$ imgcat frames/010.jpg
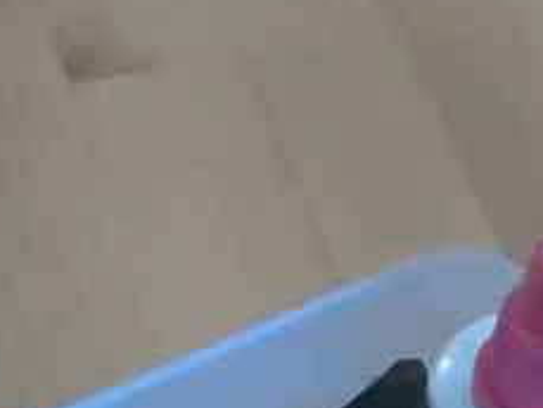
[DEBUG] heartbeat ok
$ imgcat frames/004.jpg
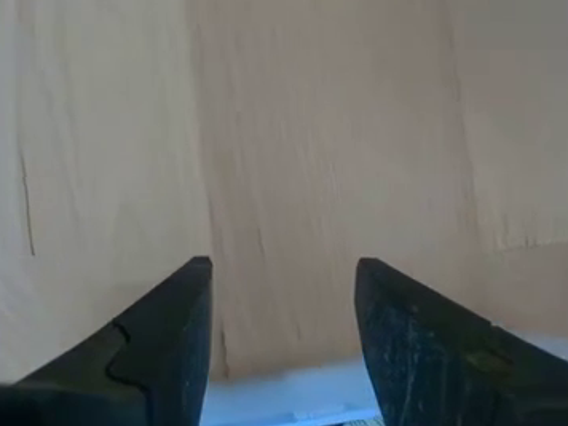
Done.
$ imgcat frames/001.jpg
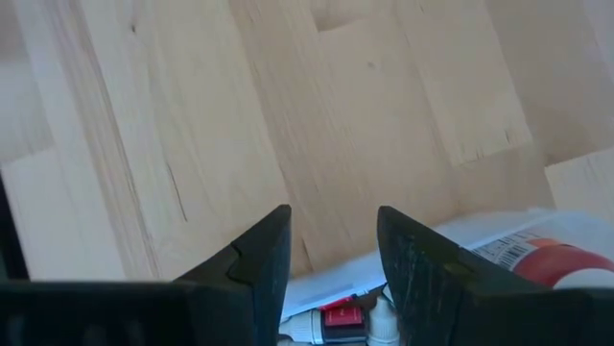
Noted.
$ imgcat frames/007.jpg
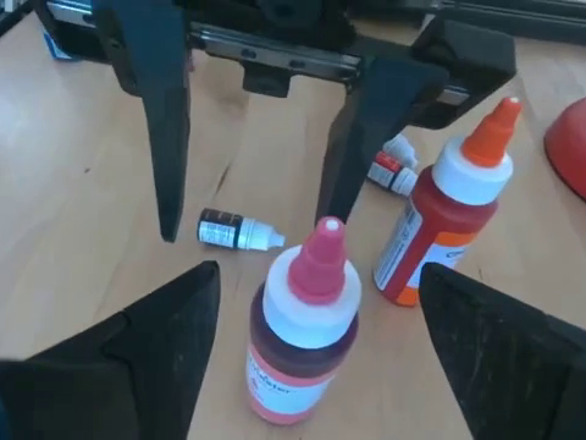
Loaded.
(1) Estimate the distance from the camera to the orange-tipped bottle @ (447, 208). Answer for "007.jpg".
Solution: roughly 160 millimeters
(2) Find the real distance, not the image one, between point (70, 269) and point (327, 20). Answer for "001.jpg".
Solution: roughly 225 millimeters
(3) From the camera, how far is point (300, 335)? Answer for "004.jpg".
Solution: roughly 186 millimeters
